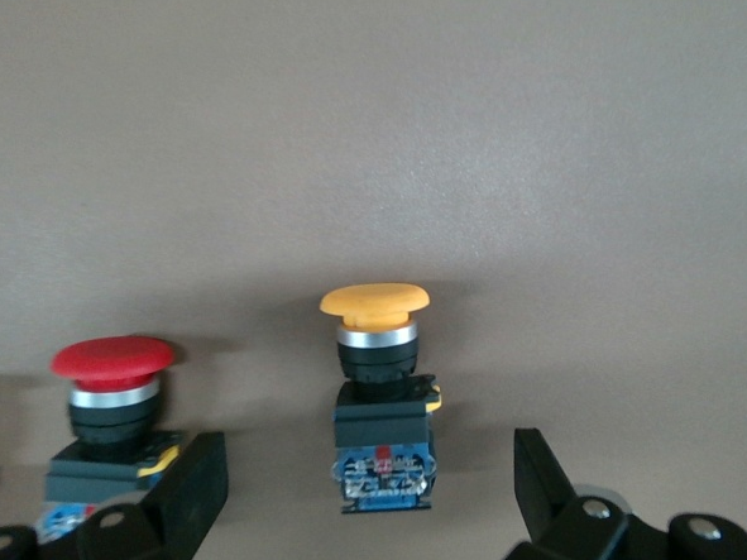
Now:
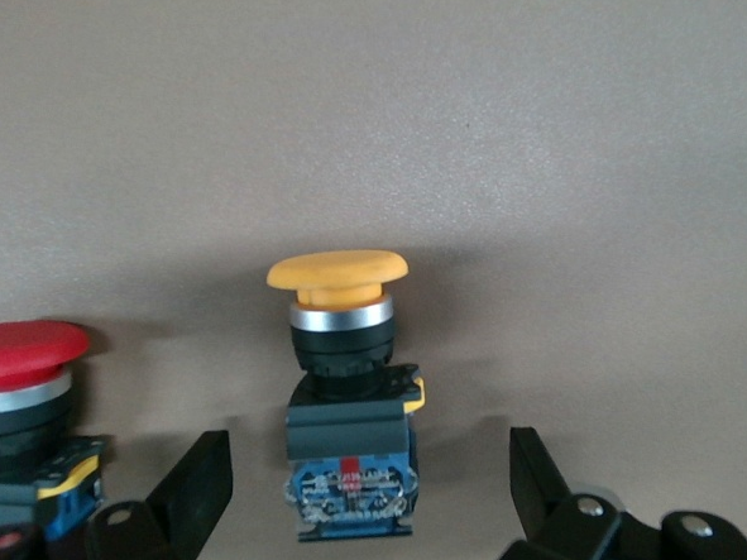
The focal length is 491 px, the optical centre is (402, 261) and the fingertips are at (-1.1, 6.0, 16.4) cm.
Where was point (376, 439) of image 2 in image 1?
[404, 432]
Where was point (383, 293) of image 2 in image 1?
[410, 319]
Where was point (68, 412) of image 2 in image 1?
[156, 410]
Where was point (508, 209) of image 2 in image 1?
[508, 251]
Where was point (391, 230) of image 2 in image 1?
[414, 267]
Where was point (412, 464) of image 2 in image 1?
[431, 452]
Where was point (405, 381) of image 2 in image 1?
[425, 387]
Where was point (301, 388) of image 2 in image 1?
[345, 391]
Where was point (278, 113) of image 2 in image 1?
[324, 173]
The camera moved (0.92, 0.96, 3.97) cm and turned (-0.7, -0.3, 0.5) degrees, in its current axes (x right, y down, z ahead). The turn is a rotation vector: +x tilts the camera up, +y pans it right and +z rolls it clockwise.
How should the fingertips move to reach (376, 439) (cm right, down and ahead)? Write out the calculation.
In image 1: (404, 432)
Lens distortion: small
Corrected for the turn = (404, 432) rotated by (0.7, 0.3, -0.5) degrees = (408, 425)
Disparity in x = 408 - 376 = 32 px
Pixels from centre = 408 - 402 = 6 px
Depth = (focal length × move right - pixels from centre × move ahead) / disparity = (491 × 0.92 - 6 × 3.97) / 32 = (451.72 - 23.82) / 32 = 427.9 / 32 = 13.4 cm
Right of the camera = (x - centre x) × depth / focal length = (376 - 402) × 13.4 / 491 = -0.7 cm
Down from the camera = (y - centre y) × depth / focal length = (439 - 261) × 13.4 / 491 = 4.9 cm
Offset = (right, down, depth) - fingertips = (-0.7, 4.9, 13.4) - (-1.1, 6.0, 16.4) = (0.4, -1.1, -3.0) cm
Between the fingers? maybe
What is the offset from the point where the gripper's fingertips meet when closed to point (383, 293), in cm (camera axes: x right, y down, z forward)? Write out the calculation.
In image 1: (410, 319)
Lens distortion: small
Corrected for the turn = (410, 319) rotated by (0.7, 0.3, -0.5) degrees = (413, 313)
Disparity in x = 413 - 383 = 30 px
Pixels from centre = 413 - 402 = 11 px
Depth = (focal length × move right - pixels from centre × move ahead) / disparity = (491 × 0.92 - 11 × 3.97) / 30 = (451.72 - 43.67) / 30 = 408.05 / 30 = 13.6 cm
Right of the camera = (x - centre x) × depth / focal length = (383 - 402) × 13.6 / 491 = -0.5 cm
Down from the camera = (y - centre y) × depth / focal length = (293 - 261) × 13.6 / 491 = 0.9 cm
Offset = (right, down, depth) - fingertips = (-0.5, 0.9, 13.6) - (-1.1, 6.0, 16.4) = (0.6, -5.1, -2.8) cm
Between the fingers? no
